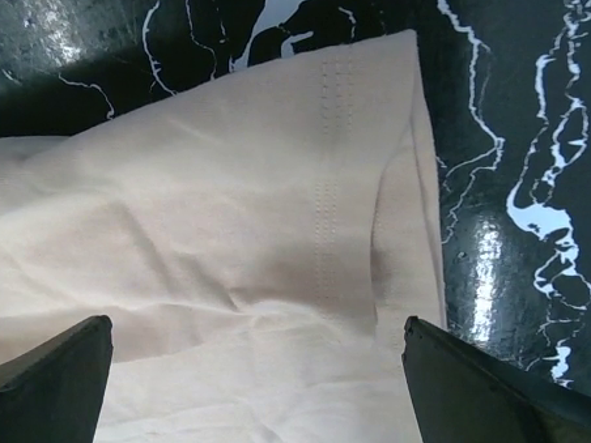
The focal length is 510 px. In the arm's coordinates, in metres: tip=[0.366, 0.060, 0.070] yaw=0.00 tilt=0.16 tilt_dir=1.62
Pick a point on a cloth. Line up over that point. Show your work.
Cloth: at (247, 221)
Where the gripper would land: (256, 211)
Gap right in the picture ≈ -0.003 m
Gap up in the picture ≈ -0.006 m
Picture right, in the arm's axes = (cos(yaw), sin(yaw)) = (cos(0.00), sin(0.00)) = (1.000, 0.000)
Picture up, in the arm's axes = (-sin(yaw), cos(yaw)) = (0.000, 1.000)
Move = gap right × picture right + gap up × picture up = -0.003 × (1.000, 0.000) + (-0.006) × (0.000, 1.000) = (-0.003, -0.006) m
Target = tip + move = (0.366, 0.060) + (-0.003, -0.006) = (0.363, 0.054) m
Distance to move = √((-0.003)² + (-0.006)²) = 0.007 m
Already lined up (within 0.02 m)? 0.007 < 0.02, so yes
